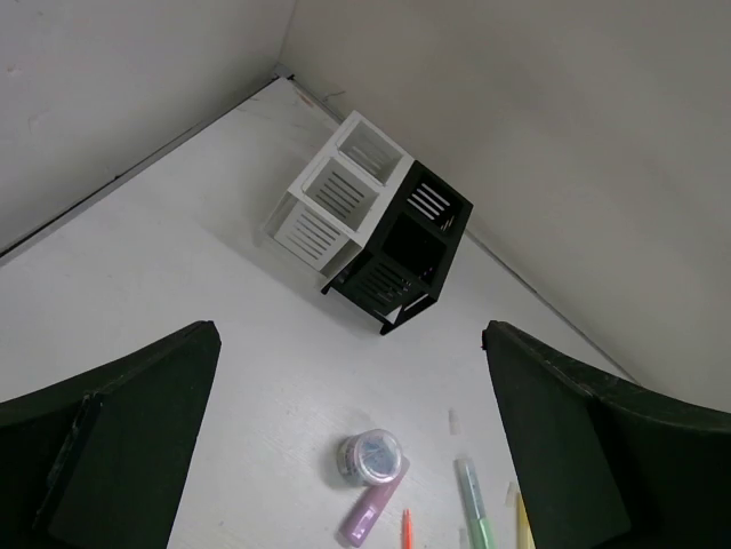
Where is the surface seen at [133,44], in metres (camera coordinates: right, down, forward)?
(-0.239, -0.239, 0.447)

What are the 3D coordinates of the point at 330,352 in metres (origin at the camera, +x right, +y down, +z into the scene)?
(-0.049, 0.092, 0.577)

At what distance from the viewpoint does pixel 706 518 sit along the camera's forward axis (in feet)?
0.187

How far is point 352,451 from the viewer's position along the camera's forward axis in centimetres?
49.5

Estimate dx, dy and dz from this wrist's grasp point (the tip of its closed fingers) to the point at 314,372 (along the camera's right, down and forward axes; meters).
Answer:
(-0.061, 0.097, 0.405)

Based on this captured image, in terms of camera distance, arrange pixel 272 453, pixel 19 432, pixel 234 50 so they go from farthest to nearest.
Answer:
pixel 234 50 > pixel 272 453 > pixel 19 432

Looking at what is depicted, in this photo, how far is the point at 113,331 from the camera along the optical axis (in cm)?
46.4

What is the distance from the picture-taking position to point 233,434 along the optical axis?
0.479m

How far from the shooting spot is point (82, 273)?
0.472 metres

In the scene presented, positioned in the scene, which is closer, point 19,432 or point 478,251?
point 19,432

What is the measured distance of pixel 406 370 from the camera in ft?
2.036

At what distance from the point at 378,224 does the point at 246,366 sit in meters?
0.227

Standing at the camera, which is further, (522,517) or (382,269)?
(522,517)

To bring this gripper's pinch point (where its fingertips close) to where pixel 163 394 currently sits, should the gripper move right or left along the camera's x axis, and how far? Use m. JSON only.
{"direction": "left", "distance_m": 0.045}

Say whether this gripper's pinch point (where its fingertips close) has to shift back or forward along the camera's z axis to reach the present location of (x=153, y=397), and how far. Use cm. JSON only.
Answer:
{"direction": "back", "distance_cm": 4.4}

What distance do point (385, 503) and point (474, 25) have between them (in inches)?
24.61

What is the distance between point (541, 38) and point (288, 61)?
1.379ft

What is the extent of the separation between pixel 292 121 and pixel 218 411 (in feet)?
1.513

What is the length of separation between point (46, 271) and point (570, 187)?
2.299ft

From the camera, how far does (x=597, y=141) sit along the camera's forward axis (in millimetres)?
627

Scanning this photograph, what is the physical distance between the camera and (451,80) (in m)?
0.665

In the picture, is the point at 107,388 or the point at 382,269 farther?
the point at 382,269

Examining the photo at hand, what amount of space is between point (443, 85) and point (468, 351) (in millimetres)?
409

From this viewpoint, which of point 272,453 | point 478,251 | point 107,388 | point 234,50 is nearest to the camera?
point 107,388

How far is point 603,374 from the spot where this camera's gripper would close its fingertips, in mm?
78

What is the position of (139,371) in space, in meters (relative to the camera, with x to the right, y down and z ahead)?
(-0.051, 0.020, 0.099)

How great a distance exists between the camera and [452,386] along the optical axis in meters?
0.649
